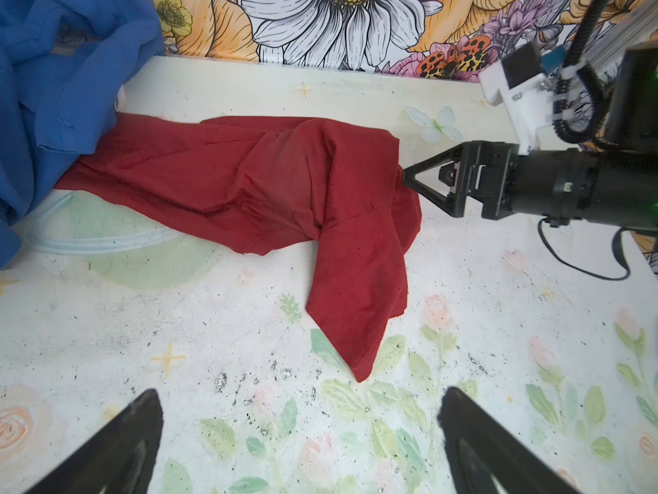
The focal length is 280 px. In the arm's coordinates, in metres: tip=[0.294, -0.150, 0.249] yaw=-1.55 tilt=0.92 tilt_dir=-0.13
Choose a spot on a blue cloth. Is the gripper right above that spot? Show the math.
Blue cloth: pixel (10, 106)
Spot straight below the gripper: (258, 397)
Offset right in the picture ≈ -0.263 m
Offset up in the picture ≈ 0.243 m
Picture right, in the arm's axes = (cos(yaw), sin(yaw)) = (cos(-1.55), sin(-1.55)) = (0.021, -1.000)
Picture up, in the arm's axes = (-sin(yaw), cos(yaw)) = (1.000, 0.021)
Move = offset right * picture right + offset up * picture up = -0.263 * (0.021, -1.000) + 0.243 * (1.000, 0.021) = (0.237, 0.268) m
Goal = tip + move = (0.294, -0.150) + (0.237, 0.268) = (0.531, 0.118) m
Length of the move = sqrt(0.237^2 + 0.268^2) = 0.358 m
Lined up (within 0.02 m)? 0.358 >= 0.02, so no
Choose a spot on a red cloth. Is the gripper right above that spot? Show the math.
Red cloth: pixel (258, 184)
Spot straight below the gripper: (258, 397)
Offset right in the picture ≈ -0.016 m
Offset up in the picture ≈ 0.221 m
Picture right, in the arm's axes = (cos(yaw), sin(yaw)) = (cos(-1.55), sin(-1.55)) = (0.021, -1.000)
Picture up, in the arm's axes = (-sin(yaw), cos(yaw)) = (1.000, 0.021)
Move = offset right * picture right + offset up * picture up = -0.016 * (0.021, -1.000) + 0.221 * (1.000, 0.021) = (0.221, 0.021) m
Goal = tip + move = (0.294, -0.150) + (0.221, 0.021) = (0.515, -0.129) m
Length of the move = sqrt(0.221^2 + 0.021^2) = 0.222 m
Lined up (within 0.02 m)? 0.222 >= 0.02, so no
